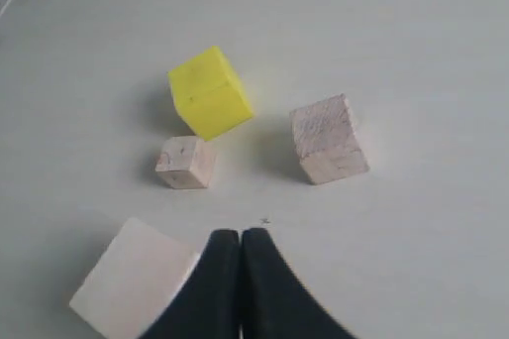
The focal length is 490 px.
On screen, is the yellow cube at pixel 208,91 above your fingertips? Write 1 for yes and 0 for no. 1.
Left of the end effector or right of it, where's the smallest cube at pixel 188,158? Left.
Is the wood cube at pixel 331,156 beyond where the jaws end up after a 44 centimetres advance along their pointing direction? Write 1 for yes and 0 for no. 0
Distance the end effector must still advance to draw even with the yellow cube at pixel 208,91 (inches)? Approx. 13.9 inches.
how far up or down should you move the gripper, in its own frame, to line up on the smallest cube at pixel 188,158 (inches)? Down: 4.6 inches.
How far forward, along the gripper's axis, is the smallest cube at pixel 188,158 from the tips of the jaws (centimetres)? Approx. 32.9 centimetres.
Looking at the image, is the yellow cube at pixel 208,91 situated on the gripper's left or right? Left.
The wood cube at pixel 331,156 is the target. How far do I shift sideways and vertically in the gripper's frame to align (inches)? Right: 3.2 inches, then down: 3.5 inches.
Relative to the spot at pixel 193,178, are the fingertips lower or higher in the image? Lower.
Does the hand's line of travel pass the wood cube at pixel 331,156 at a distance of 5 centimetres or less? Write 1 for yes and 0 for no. 0
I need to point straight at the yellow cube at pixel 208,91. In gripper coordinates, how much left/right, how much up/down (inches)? Left: 0.9 inches, then down: 2.3 inches.
